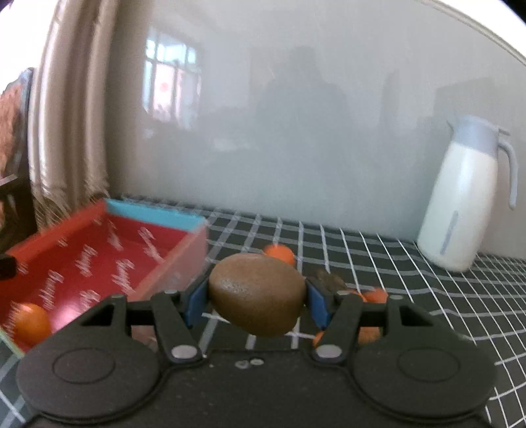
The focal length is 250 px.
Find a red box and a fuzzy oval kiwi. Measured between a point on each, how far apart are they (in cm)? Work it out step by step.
Red box: pixel (98, 257), depth ≈ 26.8 cm
Fuzzy oval kiwi: pixel (258, 292), depth ≈ 11.1 cm
Difference across the image ≈ 20.8 cm
Depth difference = 26.8 - 11.1 = 15.7 cm
Straight-line distance = sqrt(difference across the image^2 + depth difference^2) = sqrt(20.8^2 + 15.7^2) = 26.1 cm
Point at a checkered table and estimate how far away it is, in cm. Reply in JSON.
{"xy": [443, 296], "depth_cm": 26.4}
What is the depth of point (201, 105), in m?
0.434
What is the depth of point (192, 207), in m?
0.464
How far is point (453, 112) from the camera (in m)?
0.336
